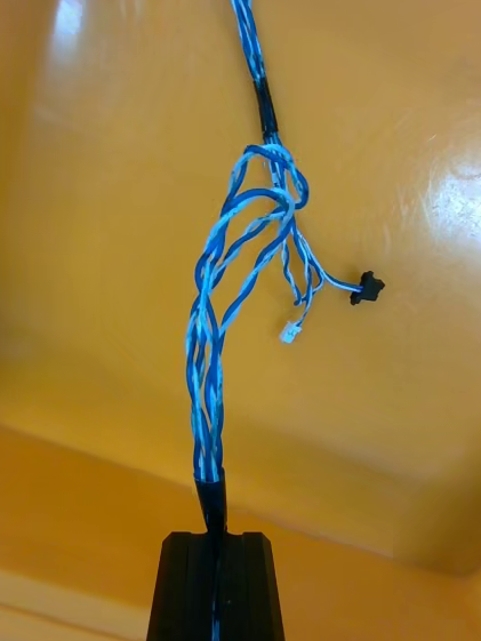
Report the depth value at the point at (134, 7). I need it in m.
Around 0.150 m
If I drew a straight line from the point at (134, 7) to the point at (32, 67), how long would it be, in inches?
Around 1.6 in
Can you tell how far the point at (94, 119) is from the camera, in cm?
Around 16.0 cm
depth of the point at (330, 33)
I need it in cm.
Around 15.6 cm
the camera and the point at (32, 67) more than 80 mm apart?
Yes
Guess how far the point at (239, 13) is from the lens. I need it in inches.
Around 5.9 in
